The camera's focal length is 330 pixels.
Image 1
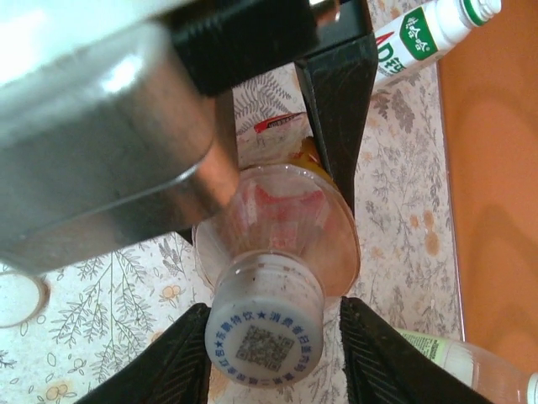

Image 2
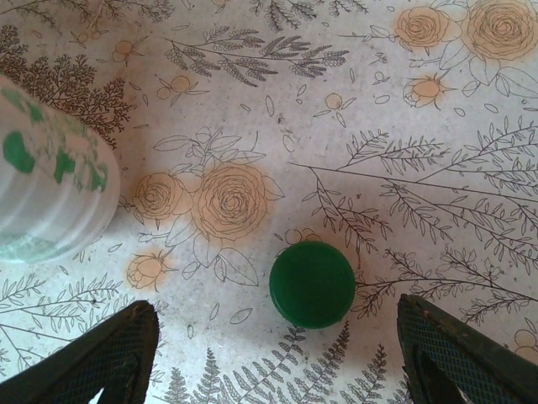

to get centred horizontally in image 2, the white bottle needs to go right.
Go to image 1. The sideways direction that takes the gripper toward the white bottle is right.
